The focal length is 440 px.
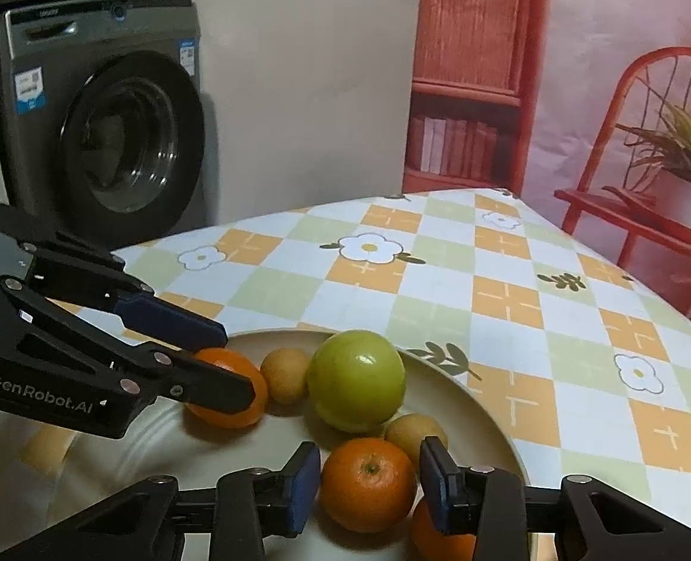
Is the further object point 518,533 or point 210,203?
point 210,203

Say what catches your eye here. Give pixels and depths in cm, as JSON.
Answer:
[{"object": "washing machine", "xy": [105, 115], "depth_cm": 94.1}]

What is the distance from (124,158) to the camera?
106.9cm

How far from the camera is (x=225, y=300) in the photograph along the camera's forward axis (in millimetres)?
310

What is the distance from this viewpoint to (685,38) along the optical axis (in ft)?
1.632

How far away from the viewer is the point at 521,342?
28.4cm

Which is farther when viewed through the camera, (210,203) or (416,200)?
(210,203)

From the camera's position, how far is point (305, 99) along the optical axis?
1.103 meters

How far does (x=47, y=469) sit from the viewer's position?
0.577 feet

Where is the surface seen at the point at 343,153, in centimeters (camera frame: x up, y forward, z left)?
(33.5, 114.0, 0.9)

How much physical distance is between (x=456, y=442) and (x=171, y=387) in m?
0.127

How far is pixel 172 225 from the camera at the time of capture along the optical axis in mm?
1109

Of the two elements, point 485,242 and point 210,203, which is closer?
point 485,242

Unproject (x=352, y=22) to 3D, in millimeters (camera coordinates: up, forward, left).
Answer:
(642, 966, -9)

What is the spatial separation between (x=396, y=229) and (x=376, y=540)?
12.10 inches

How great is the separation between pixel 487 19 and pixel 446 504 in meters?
0.745

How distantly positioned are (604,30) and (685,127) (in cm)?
21.7

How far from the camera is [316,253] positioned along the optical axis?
1.228ft
